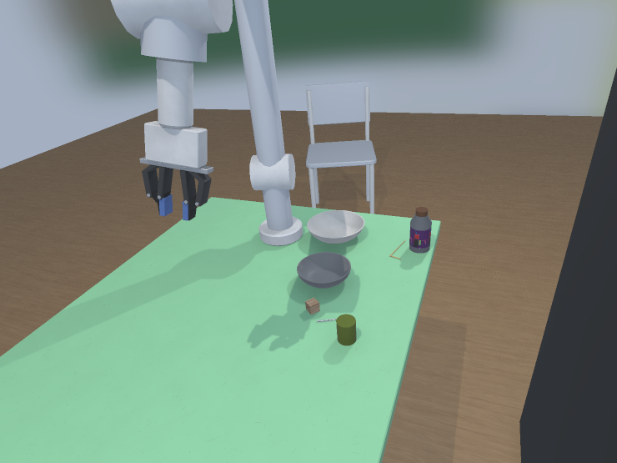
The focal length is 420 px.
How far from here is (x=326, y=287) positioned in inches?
36.60

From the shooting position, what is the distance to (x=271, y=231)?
114.3 cm

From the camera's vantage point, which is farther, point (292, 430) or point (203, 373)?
point (203, 373)

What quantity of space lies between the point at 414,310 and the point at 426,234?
235 millimetres

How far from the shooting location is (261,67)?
94.0 cm

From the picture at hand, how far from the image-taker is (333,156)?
2.661m

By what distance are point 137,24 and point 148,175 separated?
173 millimetres

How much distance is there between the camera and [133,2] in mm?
428

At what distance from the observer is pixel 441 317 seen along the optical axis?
195.5 cm

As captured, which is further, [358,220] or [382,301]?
[358,220]

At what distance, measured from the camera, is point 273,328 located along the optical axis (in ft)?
2.812

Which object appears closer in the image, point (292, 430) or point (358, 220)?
point (292, 430)

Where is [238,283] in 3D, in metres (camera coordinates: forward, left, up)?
(1.006, 0.170, -0.125)

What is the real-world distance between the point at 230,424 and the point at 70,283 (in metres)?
2.216

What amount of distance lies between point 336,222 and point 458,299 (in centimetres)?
114.6

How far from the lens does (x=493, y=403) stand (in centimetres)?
153.2

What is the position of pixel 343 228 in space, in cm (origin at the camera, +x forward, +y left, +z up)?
(118.3, -10.1, 0.7)
